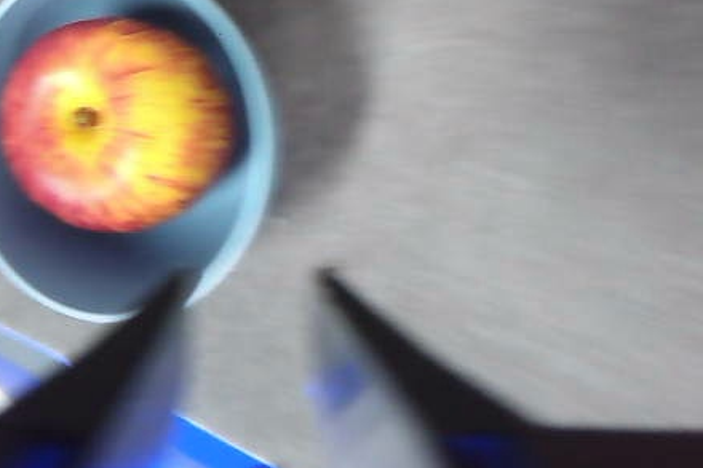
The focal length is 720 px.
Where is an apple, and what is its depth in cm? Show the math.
Pixel: (114, 109)
Edges: (116, 18), (116, 230)
Size in the image = 230 - 18 = 212 px
True size ≈ 7.1 cm
Distance = focal length · true size / size in the image = 720 · 7.1 / 212 = 24.1 cm
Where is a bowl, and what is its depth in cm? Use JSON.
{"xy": [90, 275], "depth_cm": 26.3}
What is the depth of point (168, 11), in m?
0.267
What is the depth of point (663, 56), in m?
0.230
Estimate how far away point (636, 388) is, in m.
0.237
